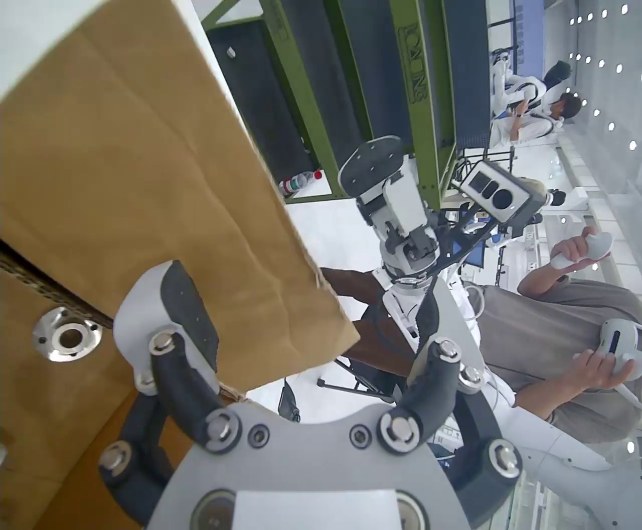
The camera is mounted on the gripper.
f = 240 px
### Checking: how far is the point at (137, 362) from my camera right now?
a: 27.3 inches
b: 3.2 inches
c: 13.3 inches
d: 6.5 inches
b

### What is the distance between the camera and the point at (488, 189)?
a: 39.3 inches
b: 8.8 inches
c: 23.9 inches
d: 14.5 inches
b

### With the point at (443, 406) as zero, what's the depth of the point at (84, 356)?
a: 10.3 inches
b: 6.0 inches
b

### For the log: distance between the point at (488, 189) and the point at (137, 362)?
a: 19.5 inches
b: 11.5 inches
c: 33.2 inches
b

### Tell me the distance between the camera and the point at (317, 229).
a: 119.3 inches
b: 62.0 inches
b

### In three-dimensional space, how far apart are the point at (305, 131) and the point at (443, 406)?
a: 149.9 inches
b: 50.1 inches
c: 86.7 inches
b

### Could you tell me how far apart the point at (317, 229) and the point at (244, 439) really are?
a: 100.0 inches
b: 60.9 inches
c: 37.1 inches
b

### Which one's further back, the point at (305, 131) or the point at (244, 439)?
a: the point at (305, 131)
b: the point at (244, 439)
a

